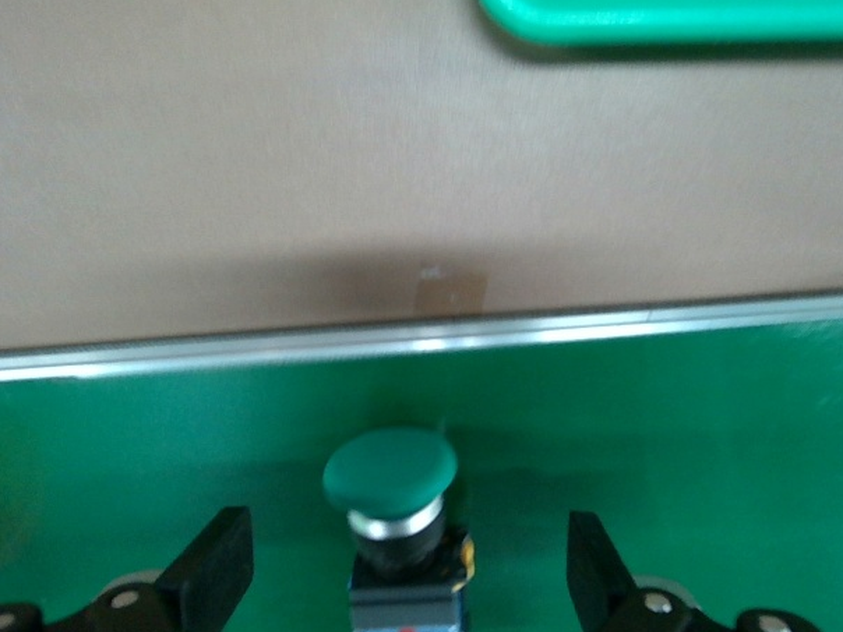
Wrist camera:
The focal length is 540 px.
Report the horizontal and vertical correction that brings the gripper in line with the green-capped button at column 391, row 484. Answer in m. Return JSON. Count right and down as positive. Answer: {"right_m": -0.007, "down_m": -0.012}
